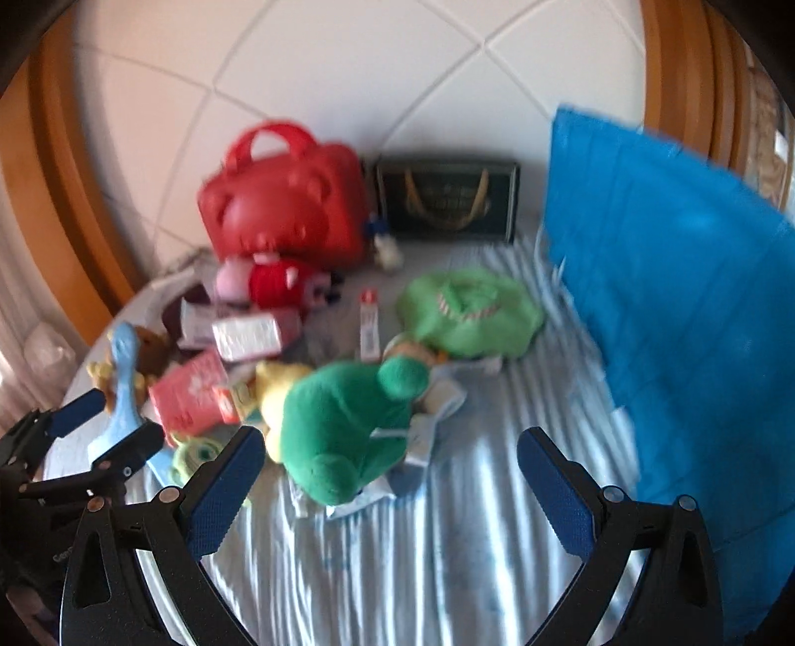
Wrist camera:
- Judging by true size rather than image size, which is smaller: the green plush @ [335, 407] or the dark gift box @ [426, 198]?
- the green plush
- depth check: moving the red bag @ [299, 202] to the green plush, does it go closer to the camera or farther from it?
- closer
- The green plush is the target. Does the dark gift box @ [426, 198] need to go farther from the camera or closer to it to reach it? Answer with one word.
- closer
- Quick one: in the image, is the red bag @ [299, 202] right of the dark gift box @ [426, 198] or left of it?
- left
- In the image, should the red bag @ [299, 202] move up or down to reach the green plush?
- down
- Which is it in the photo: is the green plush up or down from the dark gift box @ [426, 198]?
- down
